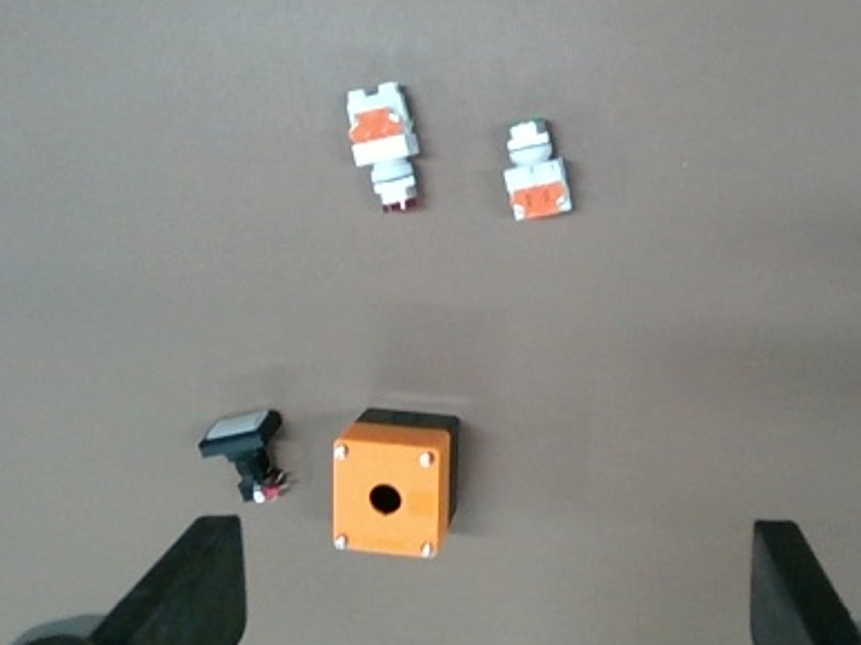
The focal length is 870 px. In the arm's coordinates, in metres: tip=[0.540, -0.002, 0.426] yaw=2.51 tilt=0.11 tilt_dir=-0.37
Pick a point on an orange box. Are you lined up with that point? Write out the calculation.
Orange box: at (392, 483)
Spot straight below the gripper: (605, 259)
Gap right in the image ~ -0.138 m
Gap up in the image ~ -0.140 m
Image right, in the arm's axes = (cos(yaw), sin(yaw)) = (cos(2.51), sin(2.51)) = (-0.807, 0.590)
Image up, in the arm's axes = (-sin(yaw), cos(yaw)) = (-0.590, -0.807)
Move = gap right * image right + gap up * image up = -0.138 * (-0.807, 0.590) + (-0.140) * (-0.590, -0.807) = (0.194, 0.032) m
Goal = tip + move = (0.540, -0.002) + (0.194, 0.032) = (0.734, 0.030) m
Length of the move = sqrt(0.194**2 + 0.032**2) = 0.197 m
Lined up (within 0.02 m)? 0.197 >= 0.02, so no
